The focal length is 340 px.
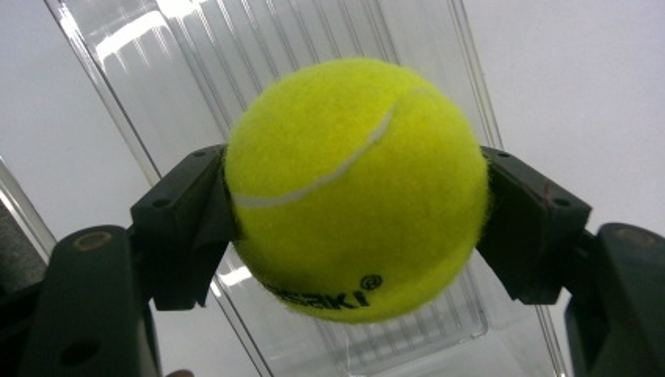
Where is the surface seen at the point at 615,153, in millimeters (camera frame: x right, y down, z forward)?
(149, -18, 176)

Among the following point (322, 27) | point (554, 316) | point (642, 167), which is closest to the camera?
point (322, 27)

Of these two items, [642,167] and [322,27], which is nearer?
[322,27]

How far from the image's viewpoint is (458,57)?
0.162 m

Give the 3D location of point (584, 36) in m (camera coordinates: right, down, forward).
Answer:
(0.121, -0.072, 0.161)

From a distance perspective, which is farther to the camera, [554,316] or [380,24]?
[554,316]

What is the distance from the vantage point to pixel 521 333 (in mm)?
201

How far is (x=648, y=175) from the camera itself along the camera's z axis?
180 mm

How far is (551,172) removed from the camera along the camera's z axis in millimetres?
177

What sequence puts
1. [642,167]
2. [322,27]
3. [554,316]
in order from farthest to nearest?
[554,316], [642,167], [322,27]

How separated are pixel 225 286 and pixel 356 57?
138 millimetres

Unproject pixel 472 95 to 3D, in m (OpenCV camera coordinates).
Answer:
(0.070, -0.046, 0.166)

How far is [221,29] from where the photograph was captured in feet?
0.507

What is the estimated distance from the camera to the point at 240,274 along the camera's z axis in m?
0.184

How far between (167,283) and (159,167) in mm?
108

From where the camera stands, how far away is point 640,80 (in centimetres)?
16.8

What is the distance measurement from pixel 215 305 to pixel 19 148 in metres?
0.124

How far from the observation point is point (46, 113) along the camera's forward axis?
16.1 cm

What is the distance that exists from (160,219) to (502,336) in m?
0.206

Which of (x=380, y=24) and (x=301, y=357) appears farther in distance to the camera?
(x=301, y=357)

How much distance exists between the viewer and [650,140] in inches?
6.90

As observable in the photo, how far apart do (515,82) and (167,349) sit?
23.6 centimetres

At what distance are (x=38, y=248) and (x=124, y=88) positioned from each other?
99 millimetres
